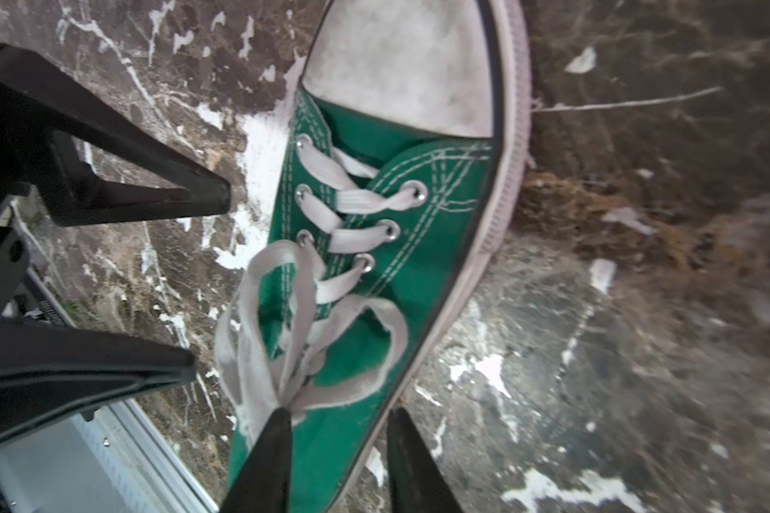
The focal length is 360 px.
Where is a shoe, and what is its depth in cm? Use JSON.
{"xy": [409, 127], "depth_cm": 11.7}
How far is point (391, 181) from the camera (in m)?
0.122
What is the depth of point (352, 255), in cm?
13.7
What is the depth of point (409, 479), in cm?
7.0
